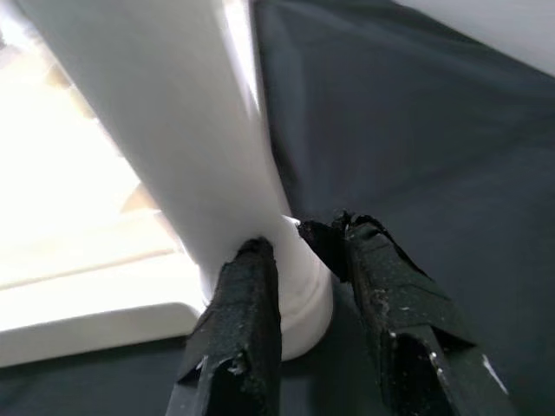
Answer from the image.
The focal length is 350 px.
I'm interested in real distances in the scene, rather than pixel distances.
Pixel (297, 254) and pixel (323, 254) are 1.6 centimetres apart.
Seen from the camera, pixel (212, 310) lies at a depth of 7.0 centimetres.
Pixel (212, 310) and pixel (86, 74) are 5.4 centimetres apart.
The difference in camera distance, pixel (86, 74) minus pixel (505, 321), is -5.5 centimetres.
